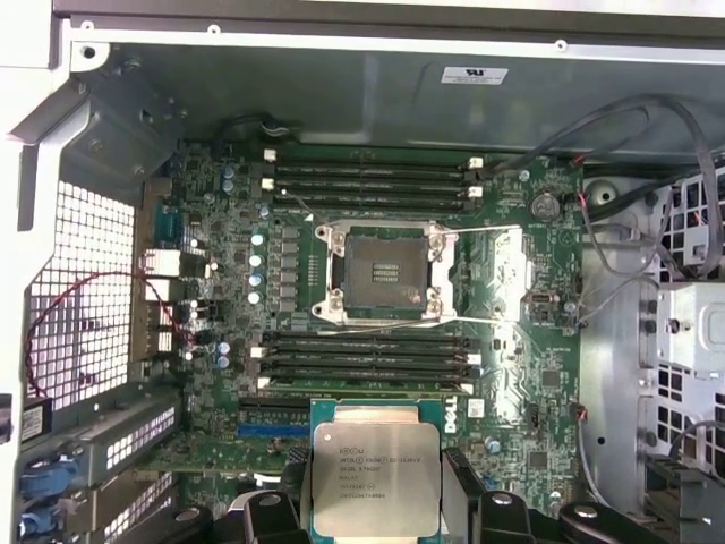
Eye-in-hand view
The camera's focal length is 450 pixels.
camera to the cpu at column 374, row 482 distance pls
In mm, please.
about 144 millimeters
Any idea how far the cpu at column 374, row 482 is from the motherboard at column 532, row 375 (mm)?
about 215 millimeters
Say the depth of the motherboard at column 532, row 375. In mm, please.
about 323 millimeters
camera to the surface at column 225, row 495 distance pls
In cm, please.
about 31.7 centimeters
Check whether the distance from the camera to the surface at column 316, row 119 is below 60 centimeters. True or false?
true
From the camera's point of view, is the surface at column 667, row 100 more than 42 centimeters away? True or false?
false
